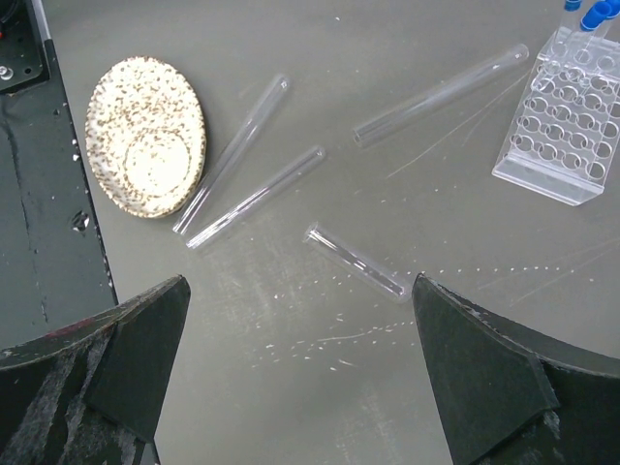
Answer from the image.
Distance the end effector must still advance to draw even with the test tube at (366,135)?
Approx. 21.6 centimetres.
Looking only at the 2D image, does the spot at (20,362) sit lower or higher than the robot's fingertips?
Lower.
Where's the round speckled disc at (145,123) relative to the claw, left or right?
Left.
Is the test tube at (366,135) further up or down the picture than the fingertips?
Up.
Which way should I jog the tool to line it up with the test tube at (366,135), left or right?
Right.
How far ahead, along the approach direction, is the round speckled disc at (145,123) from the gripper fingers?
Approx. 23.6 centimetres.
